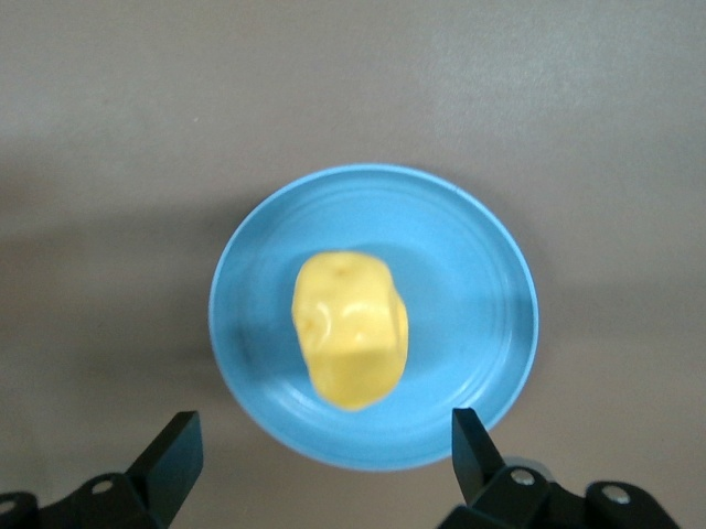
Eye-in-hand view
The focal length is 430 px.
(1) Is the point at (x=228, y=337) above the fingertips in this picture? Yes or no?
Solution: Yes
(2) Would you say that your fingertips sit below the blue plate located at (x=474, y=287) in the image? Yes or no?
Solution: Yes
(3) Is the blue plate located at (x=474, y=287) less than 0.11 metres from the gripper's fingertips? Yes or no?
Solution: No
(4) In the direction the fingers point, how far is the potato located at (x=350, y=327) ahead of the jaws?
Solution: ~75 millimetres
